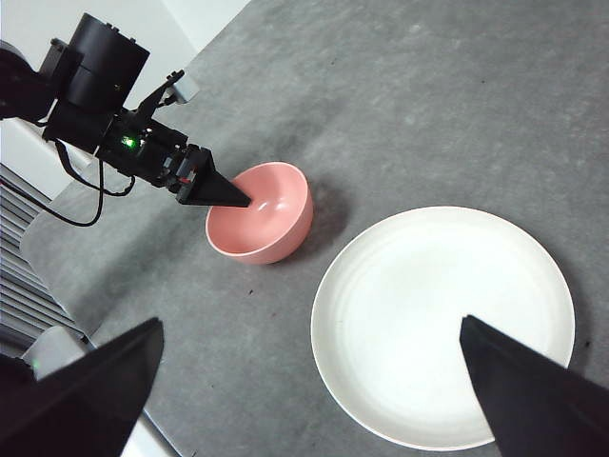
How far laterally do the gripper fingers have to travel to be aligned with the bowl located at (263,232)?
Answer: left 5.6 centimeters
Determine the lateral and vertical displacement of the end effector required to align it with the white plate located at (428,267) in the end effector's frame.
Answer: right 10.4 centimeters, down 10.0 centimeters
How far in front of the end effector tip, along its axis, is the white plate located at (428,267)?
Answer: 24.0 centimeters
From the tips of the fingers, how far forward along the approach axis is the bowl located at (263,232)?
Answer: 35.2 centimeters
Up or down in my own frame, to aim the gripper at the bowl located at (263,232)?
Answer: down
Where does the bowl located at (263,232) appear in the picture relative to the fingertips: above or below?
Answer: above
